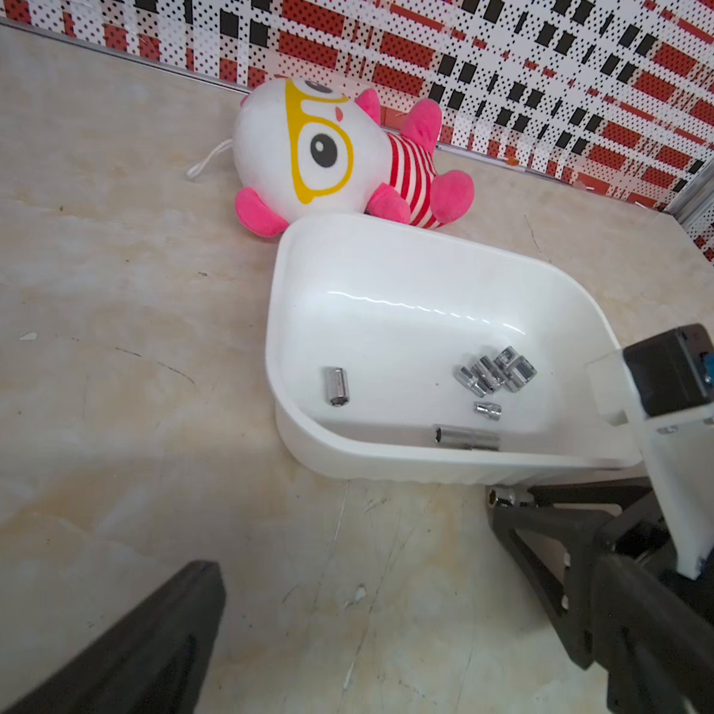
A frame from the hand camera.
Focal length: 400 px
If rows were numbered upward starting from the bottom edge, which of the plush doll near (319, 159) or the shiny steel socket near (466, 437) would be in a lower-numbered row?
the shiny steel socket
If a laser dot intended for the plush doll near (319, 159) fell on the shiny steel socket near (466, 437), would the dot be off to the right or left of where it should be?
right
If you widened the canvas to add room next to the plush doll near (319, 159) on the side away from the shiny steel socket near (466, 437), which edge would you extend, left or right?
left
